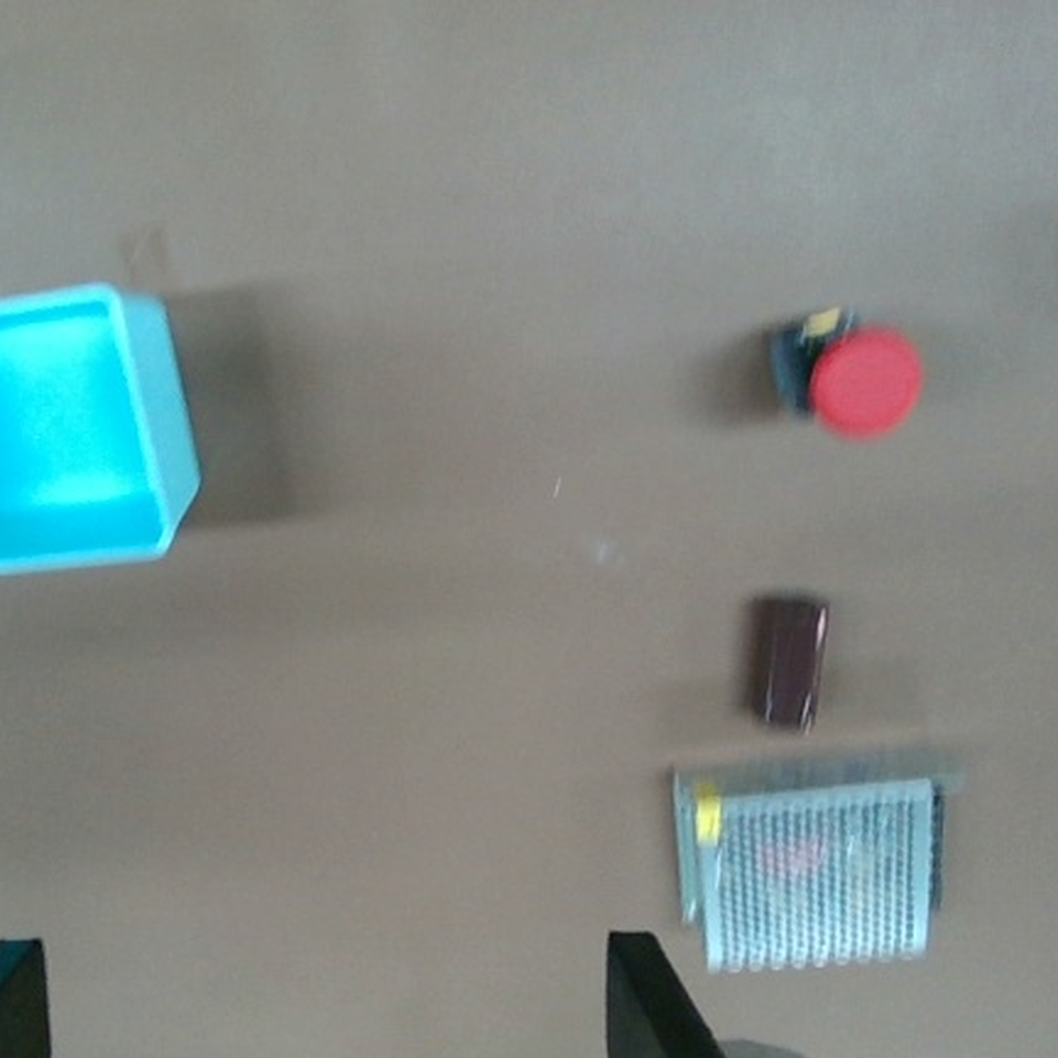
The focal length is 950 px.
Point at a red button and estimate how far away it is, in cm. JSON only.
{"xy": [865, 380], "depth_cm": 34.7}
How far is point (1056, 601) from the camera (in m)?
0.441
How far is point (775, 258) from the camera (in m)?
0.401
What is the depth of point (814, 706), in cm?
45.0
